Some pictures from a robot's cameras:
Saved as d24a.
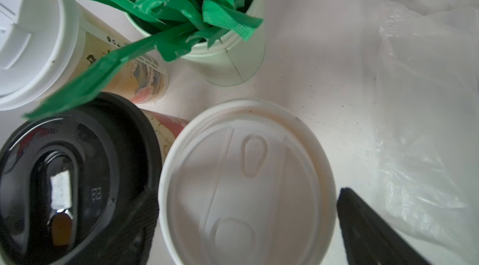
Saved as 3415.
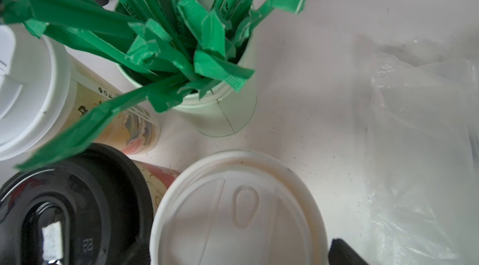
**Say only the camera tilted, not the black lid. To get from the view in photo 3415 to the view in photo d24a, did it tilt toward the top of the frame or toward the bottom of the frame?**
toward the bottom of the frame

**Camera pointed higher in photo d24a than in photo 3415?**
no

